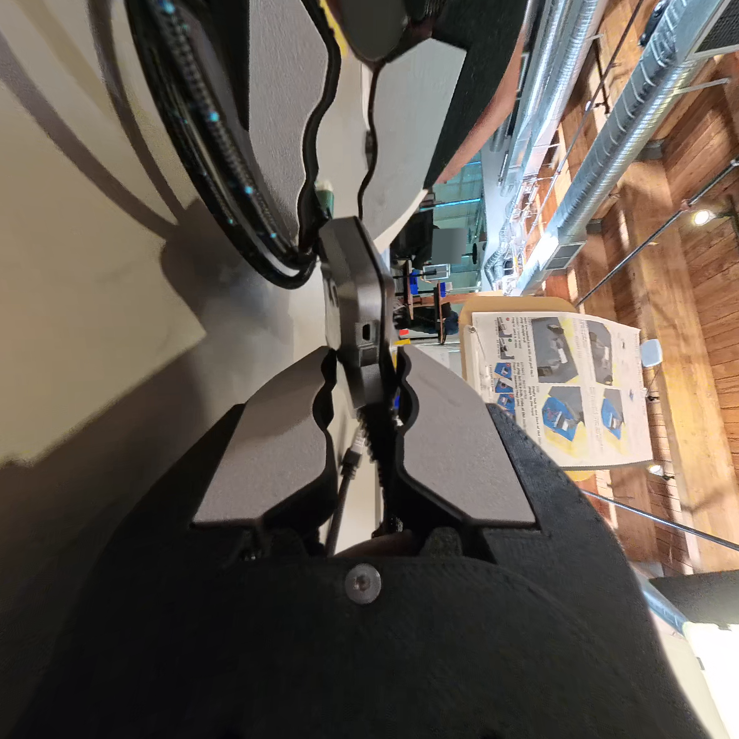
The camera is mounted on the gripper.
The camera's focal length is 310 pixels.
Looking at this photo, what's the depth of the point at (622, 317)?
4.127 m

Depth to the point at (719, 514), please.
2.607 m

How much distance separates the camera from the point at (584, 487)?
4.581 m

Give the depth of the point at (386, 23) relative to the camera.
0.108 m

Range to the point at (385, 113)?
0.110 m

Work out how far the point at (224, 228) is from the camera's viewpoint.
0.105 m

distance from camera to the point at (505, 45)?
0.096 m

